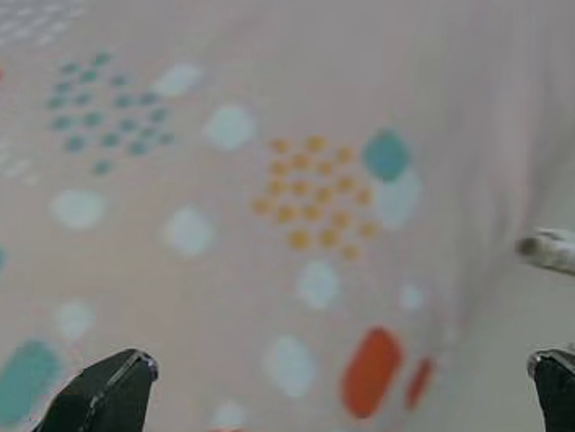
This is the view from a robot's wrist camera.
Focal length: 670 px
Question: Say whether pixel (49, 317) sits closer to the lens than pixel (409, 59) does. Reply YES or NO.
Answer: YES.

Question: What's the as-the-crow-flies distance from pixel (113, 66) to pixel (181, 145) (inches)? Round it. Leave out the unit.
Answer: 2

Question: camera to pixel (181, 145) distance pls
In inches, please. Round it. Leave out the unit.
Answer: 11

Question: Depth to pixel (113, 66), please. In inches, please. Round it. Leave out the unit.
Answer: 11

